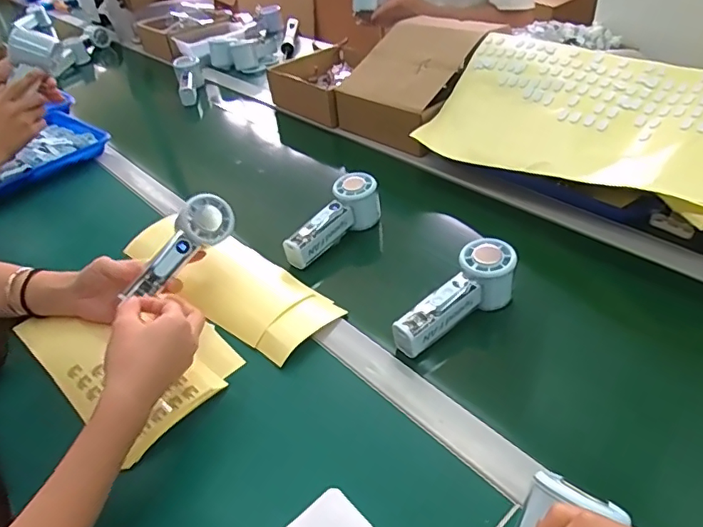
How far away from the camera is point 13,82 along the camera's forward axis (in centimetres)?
75.3

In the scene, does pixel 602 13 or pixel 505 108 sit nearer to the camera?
pixel 505 108

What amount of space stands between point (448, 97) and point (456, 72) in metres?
0.041

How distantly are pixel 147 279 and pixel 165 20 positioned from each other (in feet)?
3.461

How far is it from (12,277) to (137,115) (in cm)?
120.7

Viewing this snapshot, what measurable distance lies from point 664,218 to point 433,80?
1.252 feet

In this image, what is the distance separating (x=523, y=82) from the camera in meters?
0.728

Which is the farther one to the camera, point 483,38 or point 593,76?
point 483,38

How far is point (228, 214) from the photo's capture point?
0.599 metres

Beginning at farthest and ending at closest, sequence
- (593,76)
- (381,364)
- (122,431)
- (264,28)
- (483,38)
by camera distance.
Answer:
(264,28) → (483,38) → (593,76) → (381,364) → (122,431)

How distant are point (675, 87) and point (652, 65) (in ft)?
0.177

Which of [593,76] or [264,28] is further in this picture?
[264,28]

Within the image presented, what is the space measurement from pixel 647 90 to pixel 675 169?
0.152 metres

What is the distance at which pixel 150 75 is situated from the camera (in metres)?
1.531

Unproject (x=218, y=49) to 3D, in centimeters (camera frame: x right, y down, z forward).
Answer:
(-30.9, -49.7, 120.8)

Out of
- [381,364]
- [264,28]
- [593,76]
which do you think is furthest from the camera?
[264,28]

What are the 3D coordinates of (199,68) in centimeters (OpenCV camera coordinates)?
(-34.2, -44.0, 117.5)

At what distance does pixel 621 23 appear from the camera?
0.814 meters

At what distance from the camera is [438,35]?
0.844m

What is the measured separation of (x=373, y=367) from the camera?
1.745 ft

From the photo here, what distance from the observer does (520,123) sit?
0.693 metres

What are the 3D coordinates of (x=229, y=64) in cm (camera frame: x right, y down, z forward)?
(-28.6, -46.9, 122.5)

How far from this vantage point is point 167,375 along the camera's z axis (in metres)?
0.452
